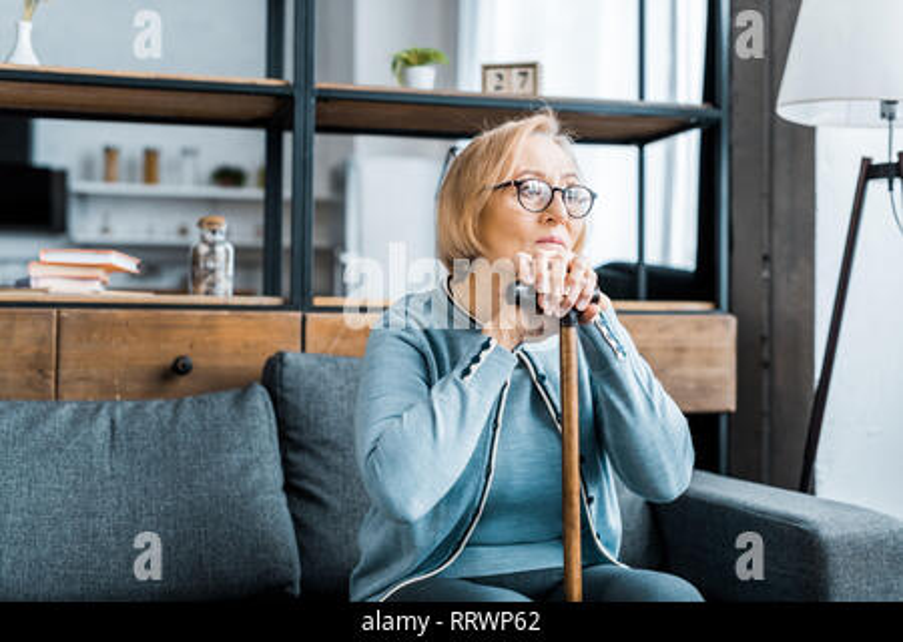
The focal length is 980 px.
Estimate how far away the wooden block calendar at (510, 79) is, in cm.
229.9
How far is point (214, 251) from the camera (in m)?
2.141
